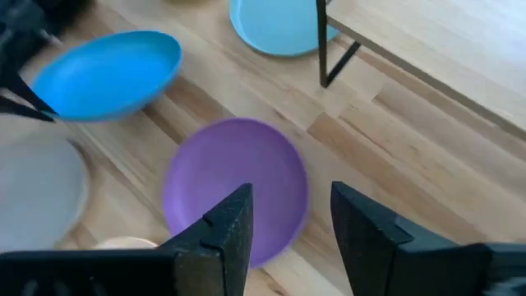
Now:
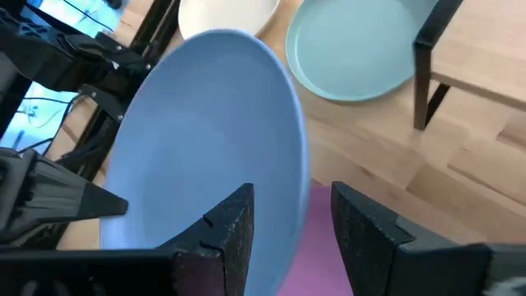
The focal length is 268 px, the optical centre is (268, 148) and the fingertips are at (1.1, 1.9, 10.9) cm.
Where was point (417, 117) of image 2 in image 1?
[321, 74]
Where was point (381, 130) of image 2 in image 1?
[296, 84]
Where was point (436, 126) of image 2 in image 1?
[335, 86]
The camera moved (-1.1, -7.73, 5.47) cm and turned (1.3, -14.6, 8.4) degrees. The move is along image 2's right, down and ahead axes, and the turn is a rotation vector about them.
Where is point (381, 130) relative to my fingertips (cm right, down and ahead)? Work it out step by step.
Same point in image 1: (296, 84)
Lens distortion: small
With the camera's turn undone = (296, 84) rotated by (-1.3, 14.6, -8.4) degrees = (358, 78)
Shift in y = 78 - 130 = -52 px
Pixels from centre = 78 - 148 = -70 px
Depth = (focal length * move down - pixels from centre * move ahead) / shift = (268 * (-7.73) - (-70) * 5.47) / (-52) = (-2071.64 - (-382.9)) / (-52) = -1688.74 / (-52) = 32.5 cm
Right of the camera ~ 13.9 cm
Down from the camera ~ -2.3 cm
Offset = (right, down, depth) - fingertips = (13.9, -2.3, 32.5) - (1.1, 1.9, 10.9) = (12.8, -4.2, 21.6) cm
Between the fingers? no
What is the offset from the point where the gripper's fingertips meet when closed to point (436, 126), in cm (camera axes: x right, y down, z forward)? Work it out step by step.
Same point in image 1: (335, 86)
Lens distortion: small
With the camera's turn undone = (335, 86) rotated by (-1.3, 14.6, -8.4) degrees = (403, 71)
Shift in y = 71 - 126 = -55 px
Pixels from centre = 71 - 148 = -77 px
Depth = (focal length * move down - pixels from centre * move ahead) / shift = (268 * (-7.73) - (-77) * 5.47) / (-55) = (-2071.64 - (-421.19)) / (-55) = -1650.45 / (-55) = 30.0 cm
Right of the camera ~ 19.1 cm
Down from the camera ~ -2.6 cm
Offset = (right, down, depth) - fingertips = (19.1, -2.6, 30.0) - (1.1, 1.9, 10.9) = (18.0, -4.5, 19.1) cm
Between the fingers? no
